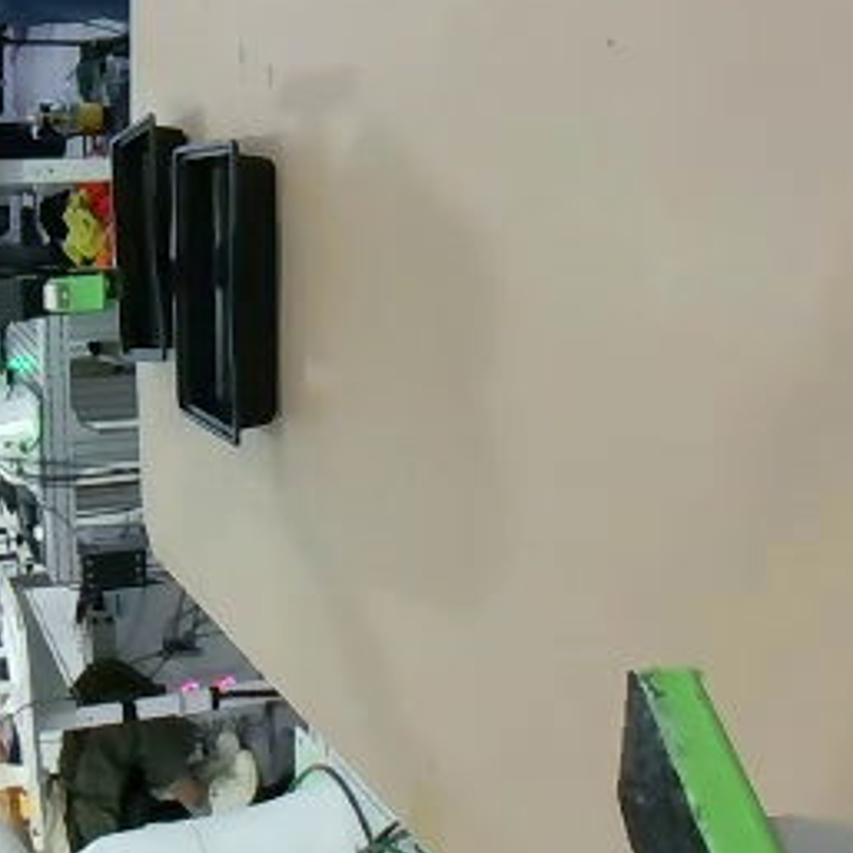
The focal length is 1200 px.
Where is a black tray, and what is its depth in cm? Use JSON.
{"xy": [220, 184], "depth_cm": 73.2}
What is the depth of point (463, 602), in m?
0.55
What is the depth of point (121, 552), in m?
2.75
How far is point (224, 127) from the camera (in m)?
0.81
